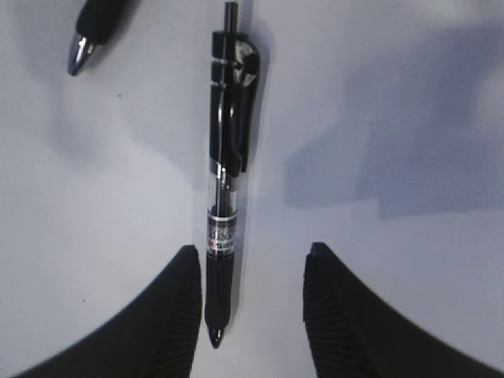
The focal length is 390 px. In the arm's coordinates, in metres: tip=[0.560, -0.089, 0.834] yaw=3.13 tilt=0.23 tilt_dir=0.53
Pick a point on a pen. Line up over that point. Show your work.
Pen: at (97, 24)
Spot straight below the gripper: (266, 193)
Gap right in the picture ≈ -0.056 m
Gap up in the picture ≈ 0.060 m
Picture right, in the arm's axes = (cos(yaw), sin(yaw)) = (cos(3.13), sin(3.13)) = (-1.000, 0.012)
Picture up, in the arm's axes = (-sin(yaw), cos(yaw)) = (-0.012, -1.000)
Move = gap right × picture right + gap up × picture up = -0.056 × (-1.000, 0.012) + 0.060 × (-0.012, -1.000) = (0.055, -0.061) m
Goal = tip + move = (0.560, -0.089) + (0.055, -0.061) = (0.615, -0.150) m
Distance to move = √(0.055² + (-0.061)²) = 0.082 m
Lined up before moving (within 0.02 m)? 0.082 ≥ 0.02, so no
